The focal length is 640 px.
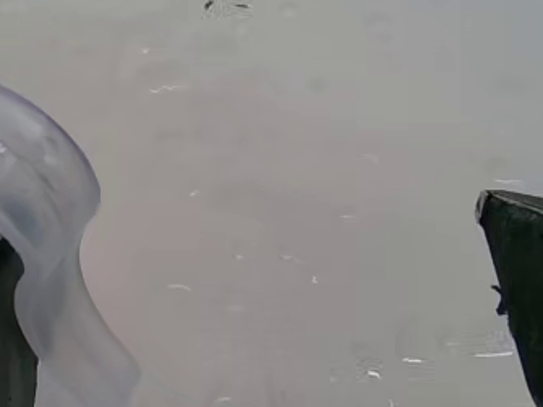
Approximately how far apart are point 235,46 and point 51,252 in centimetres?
16.8

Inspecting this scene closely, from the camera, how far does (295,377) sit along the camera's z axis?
0.491 feet

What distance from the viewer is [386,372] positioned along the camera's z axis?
15.1cm

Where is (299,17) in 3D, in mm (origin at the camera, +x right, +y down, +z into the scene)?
(10, -70, 246)

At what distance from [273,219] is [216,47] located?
83 millimetres

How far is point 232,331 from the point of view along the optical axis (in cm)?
15.6

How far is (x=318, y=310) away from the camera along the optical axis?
0.161 meters

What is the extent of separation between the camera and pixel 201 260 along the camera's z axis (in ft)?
0.551

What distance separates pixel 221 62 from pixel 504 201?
146 millimetres

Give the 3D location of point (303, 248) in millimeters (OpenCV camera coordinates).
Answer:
(8, 12, 173)

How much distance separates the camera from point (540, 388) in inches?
3.37

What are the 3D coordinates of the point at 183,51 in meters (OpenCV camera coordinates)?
(-0.032, -0.055, 0.231)

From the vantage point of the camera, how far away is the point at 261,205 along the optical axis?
0.600ft

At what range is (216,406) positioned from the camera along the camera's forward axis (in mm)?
143

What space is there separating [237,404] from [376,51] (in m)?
0.142

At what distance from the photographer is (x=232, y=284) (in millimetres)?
164

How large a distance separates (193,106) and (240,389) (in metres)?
0.102
